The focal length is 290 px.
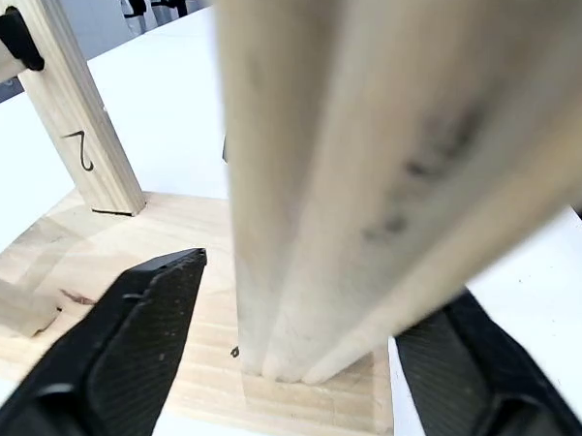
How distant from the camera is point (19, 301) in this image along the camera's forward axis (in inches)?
5.75

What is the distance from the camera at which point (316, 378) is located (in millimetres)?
100

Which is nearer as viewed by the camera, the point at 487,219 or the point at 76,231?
the point at 487,219

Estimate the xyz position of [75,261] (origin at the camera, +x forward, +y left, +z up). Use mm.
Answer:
(192, 139, -28)

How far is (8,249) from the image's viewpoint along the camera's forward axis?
0.204 m

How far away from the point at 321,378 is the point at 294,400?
0.021m

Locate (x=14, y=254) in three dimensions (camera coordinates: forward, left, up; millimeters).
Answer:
(200, 186, -25)

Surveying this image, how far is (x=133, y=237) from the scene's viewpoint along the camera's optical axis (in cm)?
19.9

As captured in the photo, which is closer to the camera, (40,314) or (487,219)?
(487,219)

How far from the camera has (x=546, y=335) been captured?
0.168 meters

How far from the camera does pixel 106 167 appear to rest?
196 mm

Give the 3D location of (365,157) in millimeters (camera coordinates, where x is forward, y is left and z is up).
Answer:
(51, -13, 10)

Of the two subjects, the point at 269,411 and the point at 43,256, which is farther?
the point at 43,256

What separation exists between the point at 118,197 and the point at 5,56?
9.1 cm

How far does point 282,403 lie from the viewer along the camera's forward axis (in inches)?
4.44

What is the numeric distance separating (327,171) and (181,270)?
2.14 inches

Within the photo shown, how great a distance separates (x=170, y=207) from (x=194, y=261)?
0.152 metres

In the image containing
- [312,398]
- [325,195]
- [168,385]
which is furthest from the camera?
[312,398]

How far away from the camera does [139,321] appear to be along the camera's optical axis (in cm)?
6.3

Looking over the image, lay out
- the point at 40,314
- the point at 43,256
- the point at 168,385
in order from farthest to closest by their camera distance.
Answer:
the point at 43,256 > the point at 40,314 > the point at 168,385

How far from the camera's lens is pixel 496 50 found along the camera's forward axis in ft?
0.144

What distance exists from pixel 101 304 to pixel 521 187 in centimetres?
8.6
